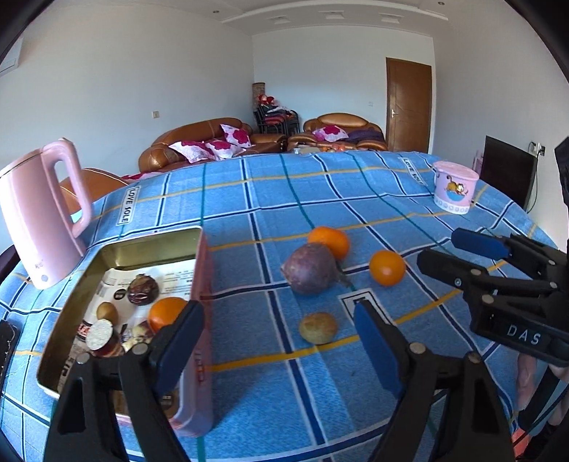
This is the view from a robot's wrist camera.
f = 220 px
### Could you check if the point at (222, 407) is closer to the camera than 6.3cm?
No.

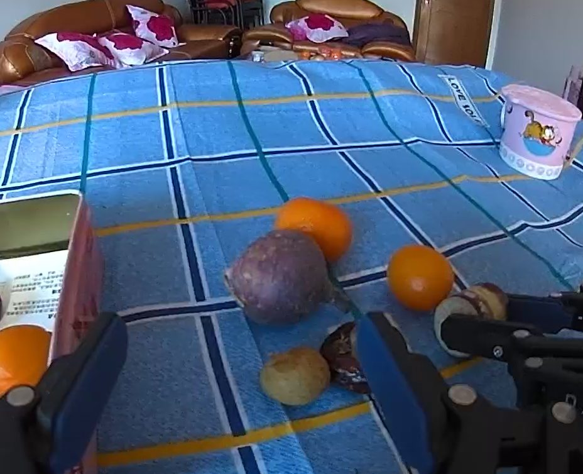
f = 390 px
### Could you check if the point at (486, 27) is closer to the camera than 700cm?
Yes.

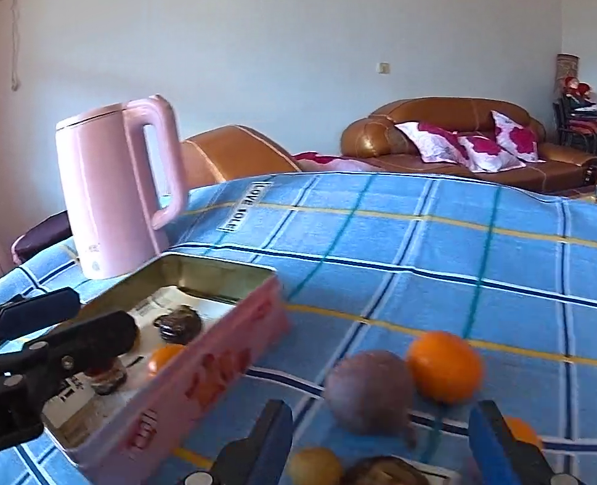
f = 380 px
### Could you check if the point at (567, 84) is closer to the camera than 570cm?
Yes.

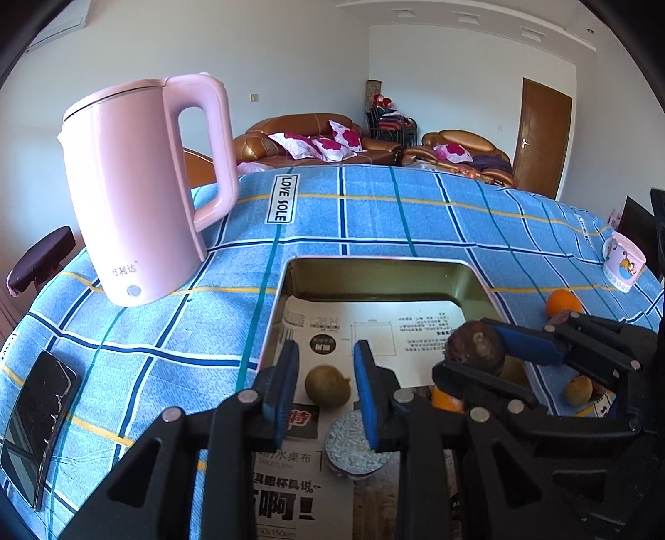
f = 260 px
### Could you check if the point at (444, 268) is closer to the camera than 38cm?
Yes.

